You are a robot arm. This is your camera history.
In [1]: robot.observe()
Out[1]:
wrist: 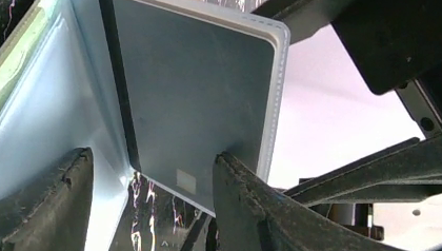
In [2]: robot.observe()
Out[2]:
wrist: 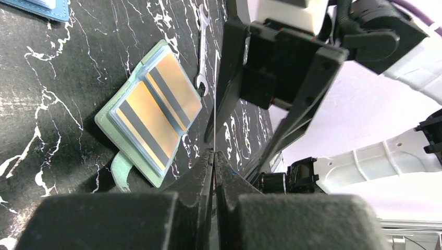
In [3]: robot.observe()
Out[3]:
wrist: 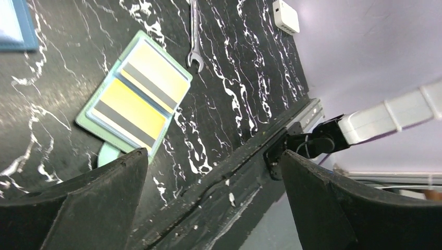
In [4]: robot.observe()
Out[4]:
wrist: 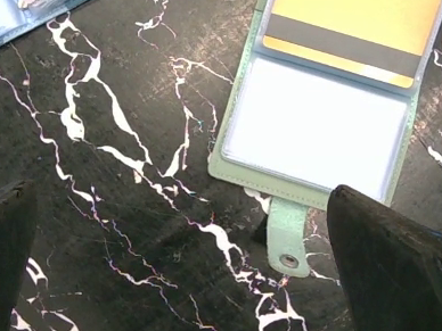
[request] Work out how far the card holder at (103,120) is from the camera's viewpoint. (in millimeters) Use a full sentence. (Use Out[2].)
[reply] The distance between the lens and the card holder at (103,120) is 190 mm.
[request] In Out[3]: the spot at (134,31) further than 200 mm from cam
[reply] yes
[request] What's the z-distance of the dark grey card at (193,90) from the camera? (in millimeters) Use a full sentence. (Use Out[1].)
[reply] The depth of the dark grey card at (193,90) is 133 mm.
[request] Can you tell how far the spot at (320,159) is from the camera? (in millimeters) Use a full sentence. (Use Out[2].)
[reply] The spot at (320,159) is at a depth of 496 mm.
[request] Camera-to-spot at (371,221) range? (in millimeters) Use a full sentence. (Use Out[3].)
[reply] The depth of the spot at (371,221) is 63 mm.
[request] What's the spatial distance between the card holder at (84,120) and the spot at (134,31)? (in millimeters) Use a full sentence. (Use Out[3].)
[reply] The distance from the card holder at (84,120) to the spot at (134,31) is 147 mm.
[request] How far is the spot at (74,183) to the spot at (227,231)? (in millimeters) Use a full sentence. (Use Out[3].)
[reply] Measured in 3D, the distance from the spot at (74,183) to the spot at (227,231) is 347 mm.
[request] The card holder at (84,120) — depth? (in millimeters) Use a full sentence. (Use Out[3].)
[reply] Looking through the camera, the card holder at (84,120) is about 244 mm away.
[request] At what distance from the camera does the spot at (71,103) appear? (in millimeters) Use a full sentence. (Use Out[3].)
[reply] The range from the camera to the spot at (71,103) is 247 mm.
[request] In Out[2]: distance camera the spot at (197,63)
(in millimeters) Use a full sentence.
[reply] The depth of the spot at (197,63) is 376 mm.
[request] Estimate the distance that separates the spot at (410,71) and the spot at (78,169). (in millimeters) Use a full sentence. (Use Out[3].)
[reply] The spot at (410,71) and the spot at (78,169) are 758 mm apart.
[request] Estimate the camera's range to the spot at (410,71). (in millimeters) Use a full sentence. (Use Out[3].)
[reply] The depth at the spot at (410,71) is 576 mm.
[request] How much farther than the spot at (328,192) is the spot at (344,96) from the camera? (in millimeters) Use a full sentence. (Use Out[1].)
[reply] The front-to-back separation from the spot at (328,192) back to the spot at (344,96) is 590 mm.
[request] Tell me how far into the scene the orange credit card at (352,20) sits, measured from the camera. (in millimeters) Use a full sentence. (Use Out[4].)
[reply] Looking through the camera, the orange credit card at (352,20) is about 271 mm away.
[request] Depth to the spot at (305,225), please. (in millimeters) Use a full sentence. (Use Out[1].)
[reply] The range from the camera to the spot at (305,225) is 87 mm.
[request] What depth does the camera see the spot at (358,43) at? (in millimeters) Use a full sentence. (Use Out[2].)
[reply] The depth of the spot at (358,43) is 220 mm.
